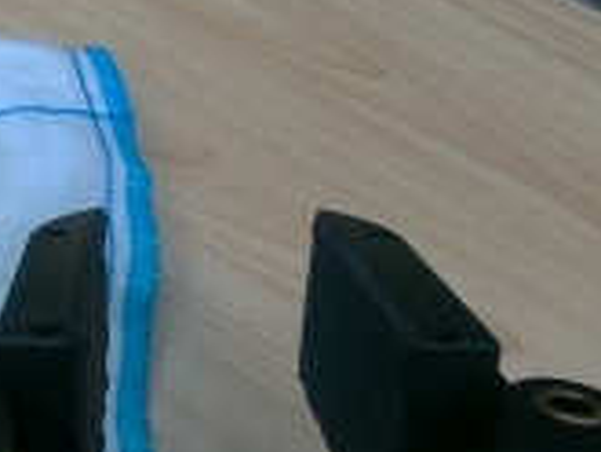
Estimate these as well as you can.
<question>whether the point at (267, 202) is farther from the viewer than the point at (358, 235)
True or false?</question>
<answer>True.</answer>
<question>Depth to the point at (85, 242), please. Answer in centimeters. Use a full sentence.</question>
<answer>In camera coordinates, the point at (85, 242) has a depth of 9.3 centimetres.</answer>
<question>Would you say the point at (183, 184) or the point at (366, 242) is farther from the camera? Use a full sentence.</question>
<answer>Of the point at (183, 184) and the point at (366, 242), the more distant from the viewpoint is the point at (183, 184).</answer>
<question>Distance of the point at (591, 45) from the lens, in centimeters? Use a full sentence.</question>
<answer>From the lens, the point at (591, 45) is about 28.8 centimetres away.</answer>
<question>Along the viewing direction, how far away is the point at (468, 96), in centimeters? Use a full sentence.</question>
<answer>The point at (468, 96) has a depth from the camera of 26.0 centimetres.</answer>
